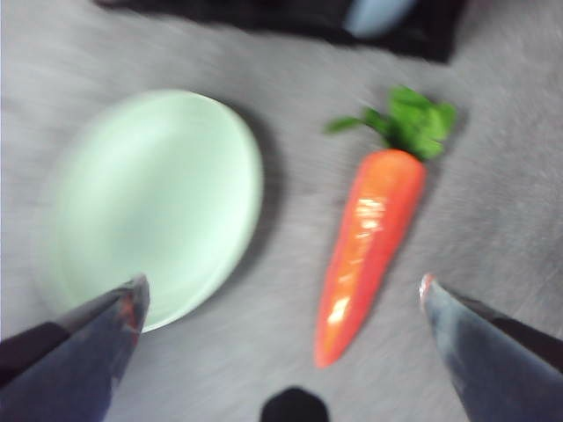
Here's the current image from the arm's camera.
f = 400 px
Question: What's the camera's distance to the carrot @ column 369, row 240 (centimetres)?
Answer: 23.5 cm

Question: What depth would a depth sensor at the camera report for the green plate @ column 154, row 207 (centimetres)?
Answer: 33.8 cm

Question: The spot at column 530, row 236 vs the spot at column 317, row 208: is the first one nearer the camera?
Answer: yes

